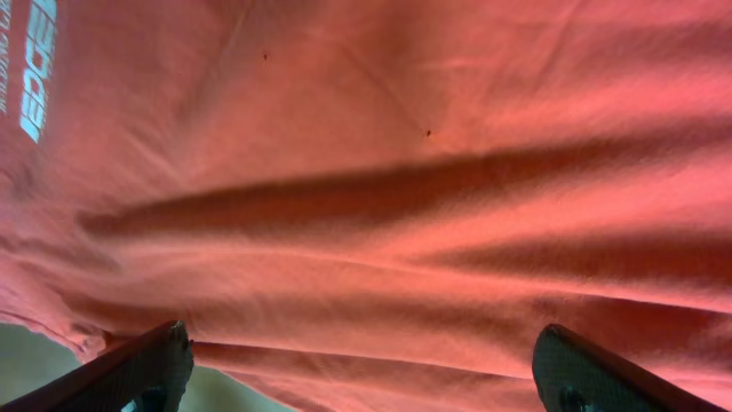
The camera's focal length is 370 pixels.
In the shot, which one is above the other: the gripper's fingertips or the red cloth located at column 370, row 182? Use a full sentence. In the shot, the red cloth located at column 370, row 182 is above the gripper's fingertips.
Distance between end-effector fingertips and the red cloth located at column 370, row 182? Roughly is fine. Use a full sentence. Measured at the fingertips, my distance to the red cloth located at column 370, row 182 is 8 centimetres.
